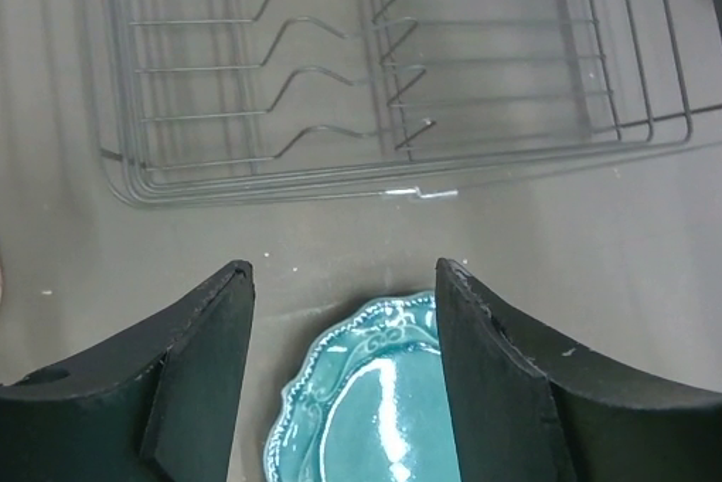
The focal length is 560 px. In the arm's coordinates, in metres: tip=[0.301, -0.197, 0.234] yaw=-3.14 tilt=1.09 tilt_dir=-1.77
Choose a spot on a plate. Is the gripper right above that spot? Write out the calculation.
Plate: at (361, 457)
Spot straight below the gripper: (225, 292)
Error right in the picture ≈ 0.090 m
Error up in the picture ≈ -0.105 m
Picture right, in the arm's axes = (cos(yaw), sin(yaw)) = (cos(-3.14), sin(-3.14)) = (-1.000, -0.002)
Picture up, in the arm's axes = (-sin(yaw), cos(yaw)) = (0.002, -1.000)
Move = error right × picture right + error up × picture up = 0.090 × (-1.000, -0.002) + (-0.105) × (0.002, -1.000) = (-0.090, 0.105) m
Target = tip + move = (0.301, -0.197) + (-0.090, 0.105) = (0.211, -0.092) m
Length of the move = √((-0.090)² + 0.105²) = 0.138 m
Lined up (within 0.02 m)? 0.138 ≥ 0.02, so no
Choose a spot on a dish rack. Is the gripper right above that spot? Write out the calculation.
Dish rack: at (474, 46)
Spot straight below the gripper: (225, 292)
Error right in the picture ≈ 0.185 m
Error up in the picture ≈ 0.193 m
Picture right, in the arm's axes = (cos(yaw), sin(yaw)) = (cos(-3.14), sin(-3.14)) = (-1.000, -0.002)
Picture up, in the arm's axes = (-sin(yaw), cos(yaw)) = (0.002, -1.000)
Move = error right × picture right + error up × picture up = 0.185 × (-1.000, -0.002) + 0.193 × (0.002, -1.000) = (-0.185, -0.193) m
Target = tip + move = (0.301, -0.197) + (-0.185, -0.193) = (0.116, -0.390) m
Length of the move = √((-0.185)² + (-0.193)²) = 0.267 m
Lined up (within 0.02 m)? 0.267 ≥ 0.02, so no
